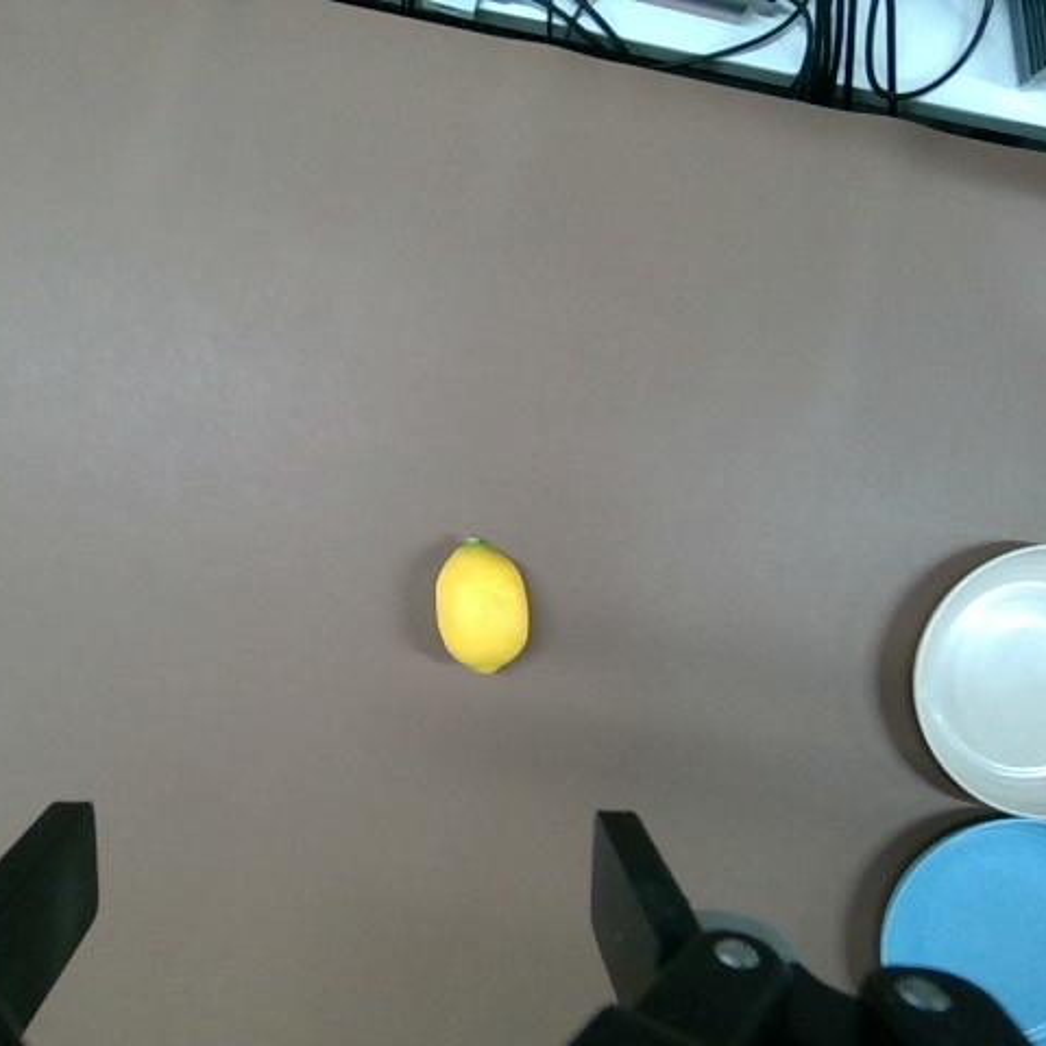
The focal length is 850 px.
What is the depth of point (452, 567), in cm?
57.7
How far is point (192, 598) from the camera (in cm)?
61.7
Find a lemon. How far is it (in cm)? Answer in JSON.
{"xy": [480, 606], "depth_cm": 55.8}
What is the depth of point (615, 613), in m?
0.619
